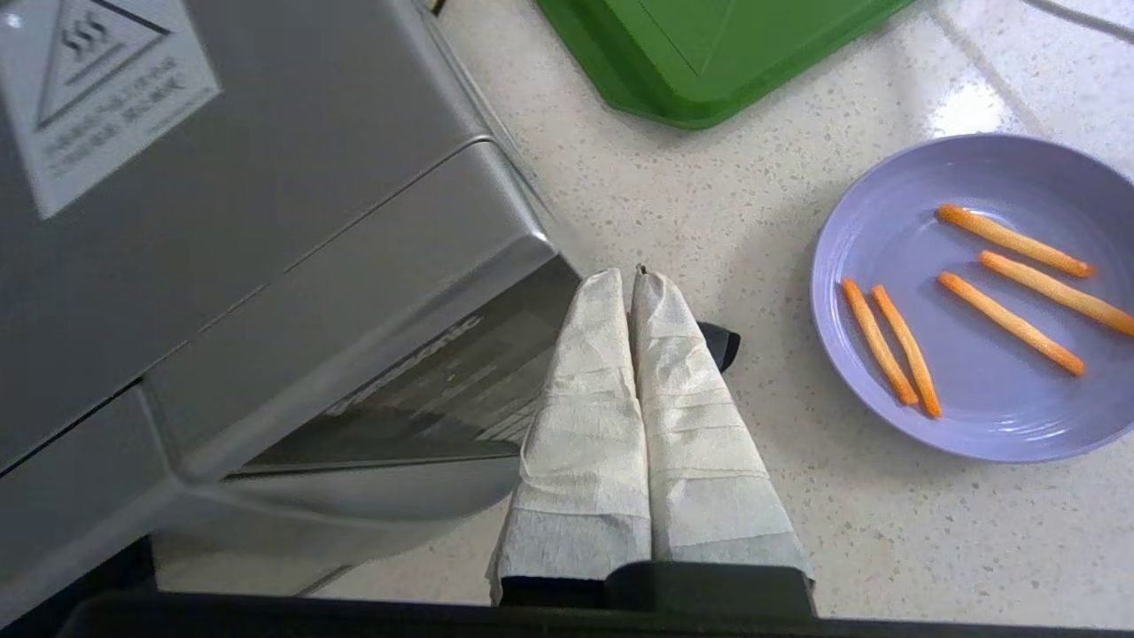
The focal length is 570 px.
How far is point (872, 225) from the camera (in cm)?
37.4
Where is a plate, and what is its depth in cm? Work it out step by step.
Location: (1029, 415)
Edges: (972, 135), (972, 457)
Span in the image = 457 - 135 = 322 px
True span ~ 20.1 cm
Distance from the camera = focal length * true span / span in the image = 570 * 20.1 / 322 = 35.6 cm
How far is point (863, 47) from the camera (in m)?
0.411
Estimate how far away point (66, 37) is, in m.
0.172
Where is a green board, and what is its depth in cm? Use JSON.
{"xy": [683, 58], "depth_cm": 41.6}
